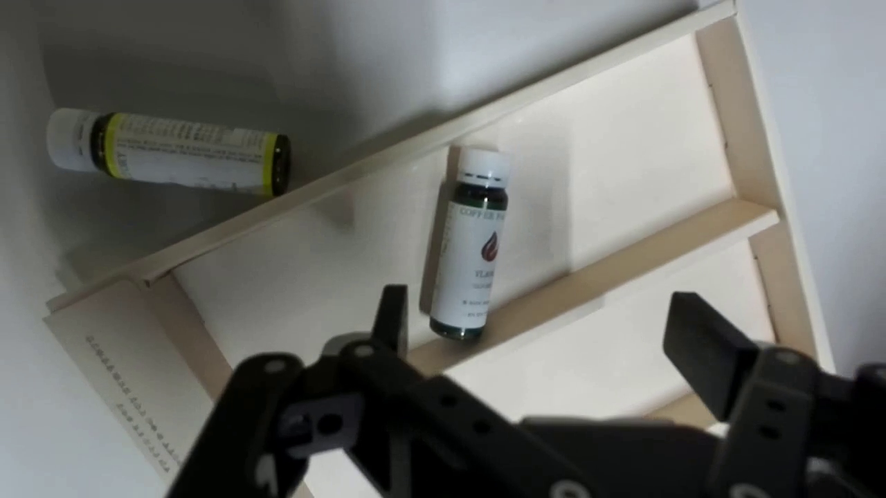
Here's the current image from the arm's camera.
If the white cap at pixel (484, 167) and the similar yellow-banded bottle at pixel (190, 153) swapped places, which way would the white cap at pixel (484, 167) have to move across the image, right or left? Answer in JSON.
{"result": "left"}
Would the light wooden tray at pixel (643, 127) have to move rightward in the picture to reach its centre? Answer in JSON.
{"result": "no"}
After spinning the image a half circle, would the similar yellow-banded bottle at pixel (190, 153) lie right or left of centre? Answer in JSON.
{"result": "right"}
